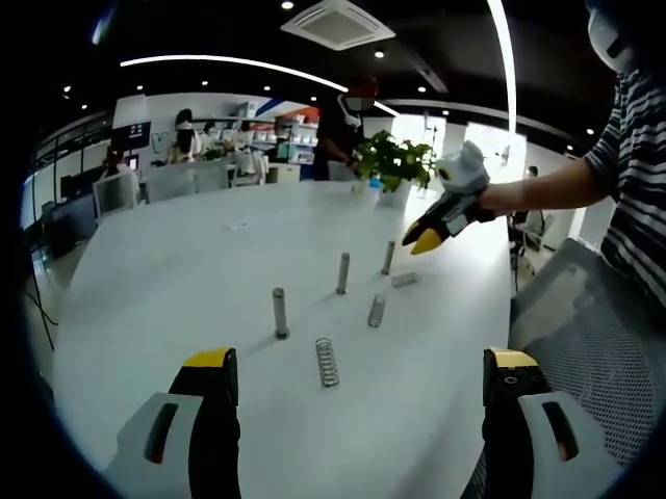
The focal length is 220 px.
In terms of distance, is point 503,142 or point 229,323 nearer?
point 229,323

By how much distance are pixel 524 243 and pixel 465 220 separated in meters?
3.20

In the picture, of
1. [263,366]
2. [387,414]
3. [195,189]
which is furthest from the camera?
[195,189]

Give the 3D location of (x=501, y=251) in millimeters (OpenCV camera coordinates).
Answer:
(488, -17, 603)

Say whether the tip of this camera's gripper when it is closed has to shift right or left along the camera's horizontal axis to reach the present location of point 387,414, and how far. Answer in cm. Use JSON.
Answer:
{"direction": "right", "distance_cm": 2.6}

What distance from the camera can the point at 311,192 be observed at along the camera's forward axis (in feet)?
3.27

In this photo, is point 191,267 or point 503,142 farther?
point 503,142

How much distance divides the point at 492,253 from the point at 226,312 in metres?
0.68

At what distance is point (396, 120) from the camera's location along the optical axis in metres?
4.47

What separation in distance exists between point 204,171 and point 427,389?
1.28m

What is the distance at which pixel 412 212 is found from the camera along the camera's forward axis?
2.868 feet

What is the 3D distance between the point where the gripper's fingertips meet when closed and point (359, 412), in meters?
0.08

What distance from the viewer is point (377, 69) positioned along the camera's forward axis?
298.3 centimetres

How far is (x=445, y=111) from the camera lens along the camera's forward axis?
145.75 inches

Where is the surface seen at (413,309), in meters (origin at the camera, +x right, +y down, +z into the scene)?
(0.085, 0.073, 0.289)

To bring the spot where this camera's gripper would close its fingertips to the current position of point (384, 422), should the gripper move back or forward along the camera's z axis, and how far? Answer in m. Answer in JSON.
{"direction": "forward", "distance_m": 0.025}

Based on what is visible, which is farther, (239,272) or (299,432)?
(239,272)

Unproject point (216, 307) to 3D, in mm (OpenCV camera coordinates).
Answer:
(-168, 63, 232)

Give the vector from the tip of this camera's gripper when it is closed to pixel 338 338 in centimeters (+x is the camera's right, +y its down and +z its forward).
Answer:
(-1.8, 3.0, 11.0)

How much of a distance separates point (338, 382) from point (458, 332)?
0.556 ft

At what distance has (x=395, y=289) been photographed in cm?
33.0

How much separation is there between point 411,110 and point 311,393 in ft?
18.17

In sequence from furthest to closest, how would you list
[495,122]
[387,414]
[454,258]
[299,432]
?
[495,122], [454,258], [387,414], [299,432]

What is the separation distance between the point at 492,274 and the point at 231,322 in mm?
503

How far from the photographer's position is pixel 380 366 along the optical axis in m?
0.20

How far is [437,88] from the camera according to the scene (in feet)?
9.84

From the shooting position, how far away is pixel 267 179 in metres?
2.96
